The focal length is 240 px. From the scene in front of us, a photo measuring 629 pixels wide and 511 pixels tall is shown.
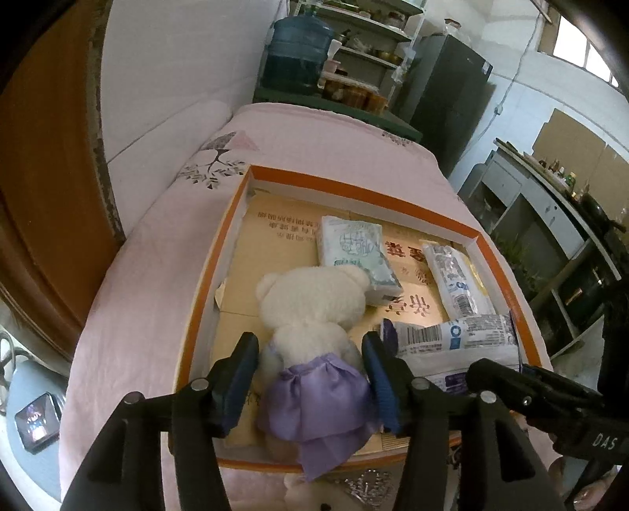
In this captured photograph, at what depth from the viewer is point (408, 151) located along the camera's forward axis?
0.528 metres

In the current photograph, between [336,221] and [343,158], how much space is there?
0.765ft

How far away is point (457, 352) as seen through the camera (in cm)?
12.7

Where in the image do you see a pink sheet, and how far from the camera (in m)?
(314, 137), 0.402 m

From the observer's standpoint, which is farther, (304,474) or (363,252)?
(363,252)

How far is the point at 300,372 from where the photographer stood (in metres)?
0.095

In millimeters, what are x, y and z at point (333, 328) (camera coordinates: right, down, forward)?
(10, 25, 111)

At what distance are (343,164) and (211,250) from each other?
290 mm

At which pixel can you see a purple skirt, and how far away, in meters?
[318,397], 0.086 meters

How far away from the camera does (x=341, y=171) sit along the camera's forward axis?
0.327 metres

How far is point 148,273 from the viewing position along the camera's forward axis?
14.6 cm

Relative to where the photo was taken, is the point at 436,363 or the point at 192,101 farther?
the point at 192,101

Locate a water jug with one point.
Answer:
(295, 51)

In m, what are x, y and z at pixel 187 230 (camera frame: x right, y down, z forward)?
(-0.105, -0.037, 0.181)

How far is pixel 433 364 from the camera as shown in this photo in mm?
126

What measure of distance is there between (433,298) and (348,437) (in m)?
0.156

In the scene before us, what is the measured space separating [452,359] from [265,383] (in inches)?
4.38

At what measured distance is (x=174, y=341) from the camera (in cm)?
12.4

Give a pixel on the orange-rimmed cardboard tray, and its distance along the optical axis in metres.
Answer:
(220,251), 0.148 metres

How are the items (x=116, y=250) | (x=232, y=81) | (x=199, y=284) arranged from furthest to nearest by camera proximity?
(x=232, y=81)
(x=116, y=250)
(x=199, y=284)

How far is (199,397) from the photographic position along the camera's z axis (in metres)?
0.066
